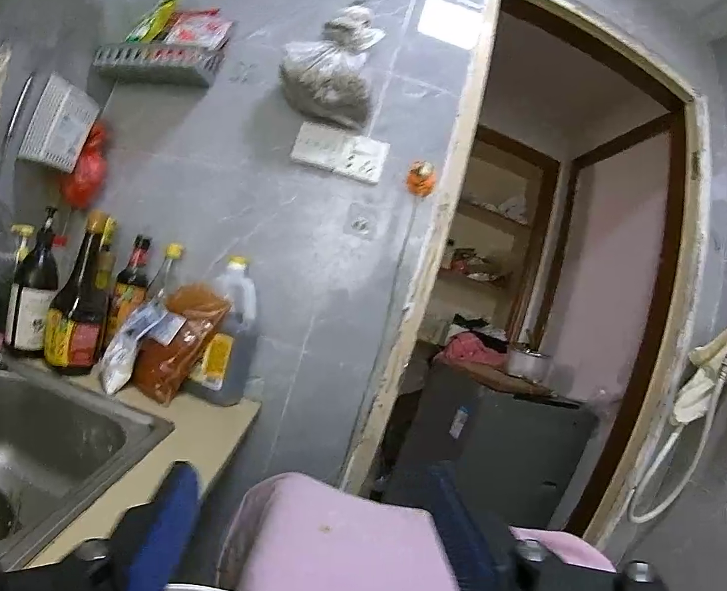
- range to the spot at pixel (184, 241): 73cm
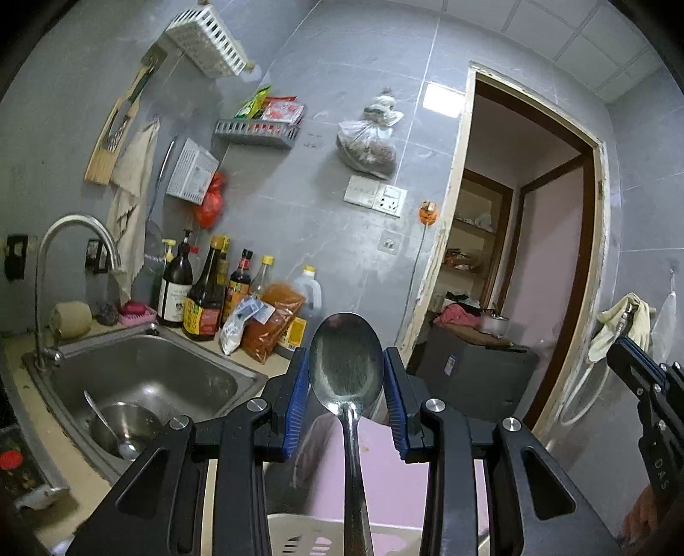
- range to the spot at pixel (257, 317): 63cm
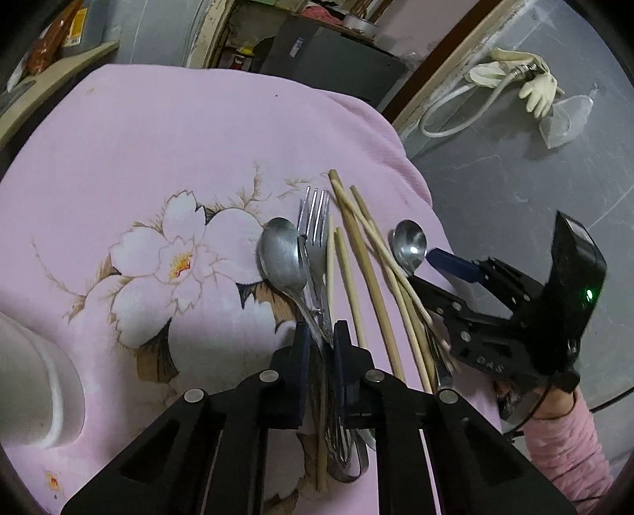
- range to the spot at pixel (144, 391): 8cm
